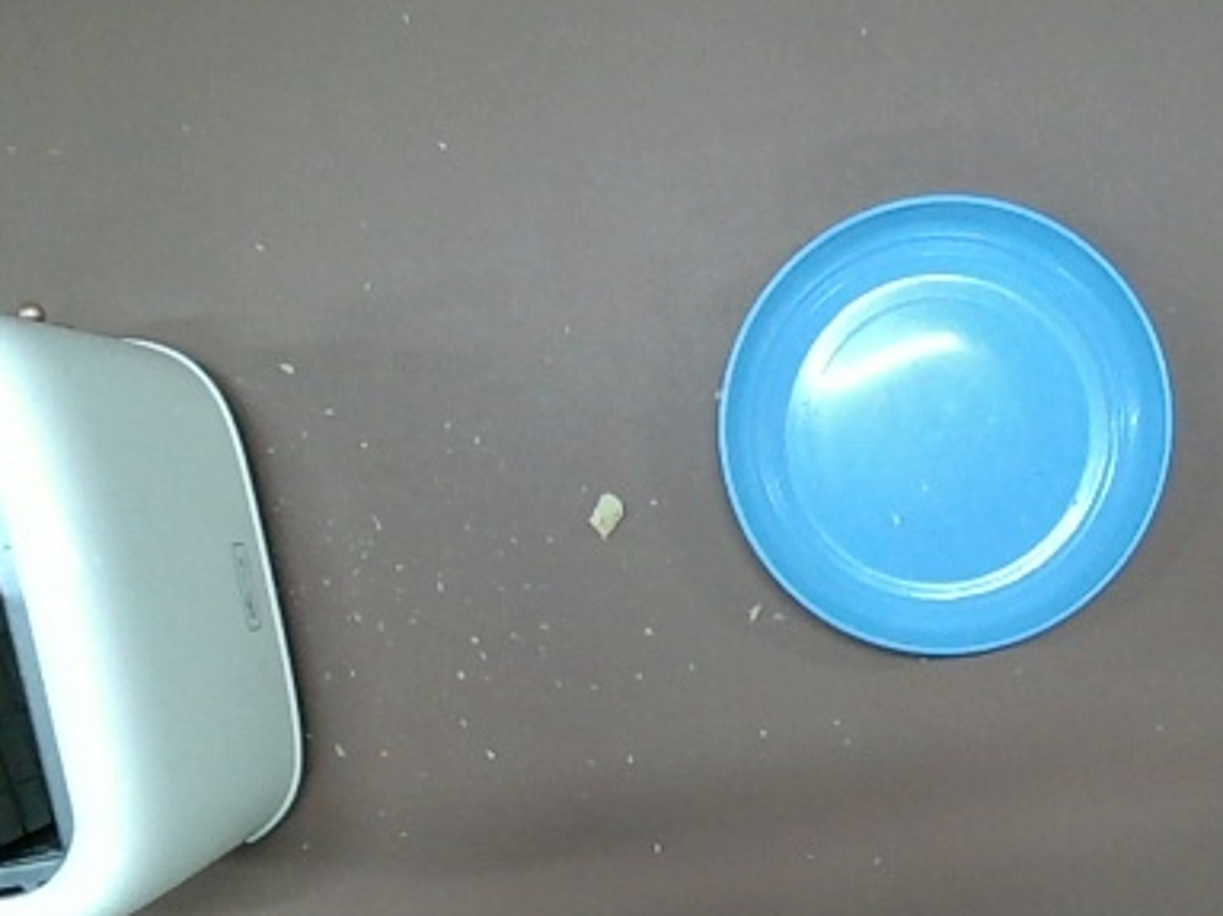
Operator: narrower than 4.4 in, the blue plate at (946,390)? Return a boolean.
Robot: False
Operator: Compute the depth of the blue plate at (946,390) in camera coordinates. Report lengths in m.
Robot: Approximately 0.553 m.
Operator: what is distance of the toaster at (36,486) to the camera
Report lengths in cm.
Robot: Approximately 40.4 cm.
